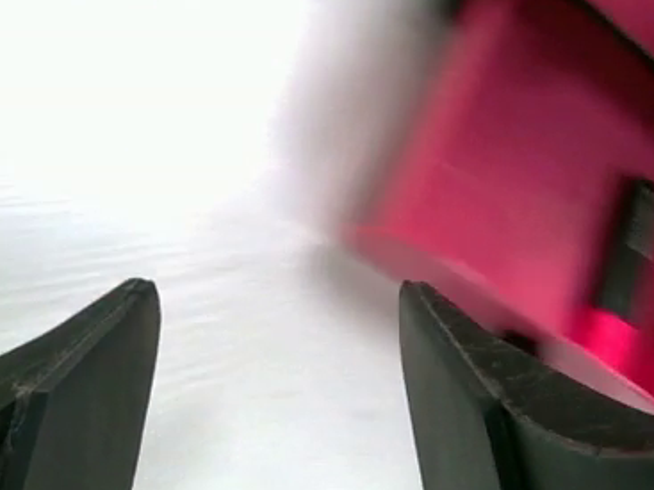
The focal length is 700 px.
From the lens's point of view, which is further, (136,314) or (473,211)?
(473,211)

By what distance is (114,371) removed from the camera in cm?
11.6

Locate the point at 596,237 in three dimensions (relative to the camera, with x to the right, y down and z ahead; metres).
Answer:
(0.133, -0.004, 0.350)

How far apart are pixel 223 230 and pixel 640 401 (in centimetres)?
20.1

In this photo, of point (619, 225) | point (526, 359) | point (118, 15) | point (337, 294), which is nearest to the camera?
point (526, 359)

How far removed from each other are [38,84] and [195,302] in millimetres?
90

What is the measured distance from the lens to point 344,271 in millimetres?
277

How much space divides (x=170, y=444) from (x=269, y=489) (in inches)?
1.64

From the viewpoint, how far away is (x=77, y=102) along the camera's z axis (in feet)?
0.752

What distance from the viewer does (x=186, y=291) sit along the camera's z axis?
24.4 cm

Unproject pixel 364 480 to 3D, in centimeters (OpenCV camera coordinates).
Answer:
(1.4, 9.1, 27.3)

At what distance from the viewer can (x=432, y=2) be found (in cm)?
31.1

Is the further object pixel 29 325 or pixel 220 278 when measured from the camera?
pixel 220 278

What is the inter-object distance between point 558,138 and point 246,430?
205 mm

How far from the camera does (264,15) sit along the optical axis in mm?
267

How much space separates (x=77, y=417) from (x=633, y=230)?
31.8cm

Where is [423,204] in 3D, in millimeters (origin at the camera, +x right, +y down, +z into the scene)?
(41, -18, 298)

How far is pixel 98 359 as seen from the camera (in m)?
0.107

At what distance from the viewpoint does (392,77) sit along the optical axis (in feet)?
0.972

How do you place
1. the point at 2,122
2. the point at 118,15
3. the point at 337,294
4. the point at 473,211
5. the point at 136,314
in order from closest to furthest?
the point at 136,314, the point at 2,122, the point at 118,15, the point at 337,294, the point at 473,211

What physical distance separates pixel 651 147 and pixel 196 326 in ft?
0.867

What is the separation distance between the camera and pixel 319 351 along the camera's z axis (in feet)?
0.881
